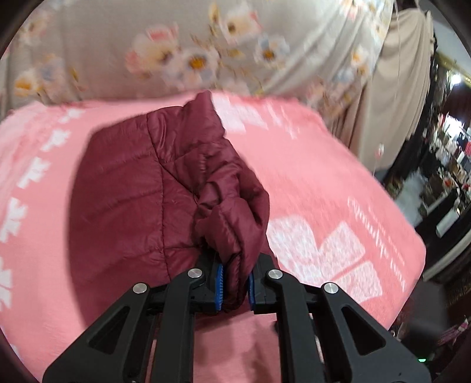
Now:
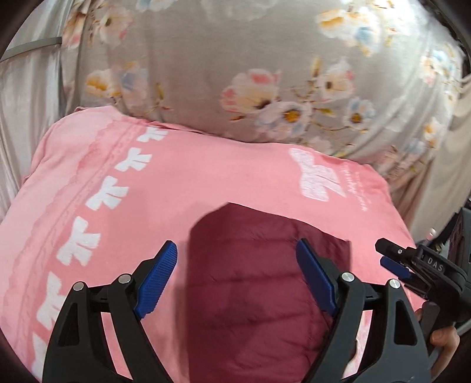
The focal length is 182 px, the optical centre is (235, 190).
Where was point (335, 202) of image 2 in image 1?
[256, 134]
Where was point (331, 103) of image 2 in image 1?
[238, 45]
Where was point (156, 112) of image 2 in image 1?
[74, 94]
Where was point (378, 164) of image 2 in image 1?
[306, 99]
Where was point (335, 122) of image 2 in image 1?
[246, 63]
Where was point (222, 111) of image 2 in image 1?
[129, 74]
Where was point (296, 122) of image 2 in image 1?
[204, 69]
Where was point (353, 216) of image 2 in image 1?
[279, 142]
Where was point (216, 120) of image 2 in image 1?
[126, 85]
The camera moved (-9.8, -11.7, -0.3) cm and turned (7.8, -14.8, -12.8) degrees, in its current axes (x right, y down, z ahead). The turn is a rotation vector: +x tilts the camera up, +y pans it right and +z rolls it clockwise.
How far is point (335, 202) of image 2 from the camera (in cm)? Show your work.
Same point in image 1: (256, 134)
Lens distortion: too large to triangulate
Depth ≈ 54.0 cm
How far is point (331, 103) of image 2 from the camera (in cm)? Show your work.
Same point in image 1: (238, 45)
Lens distortion: too large to triangulate
Depth ≈ 55.7 cm
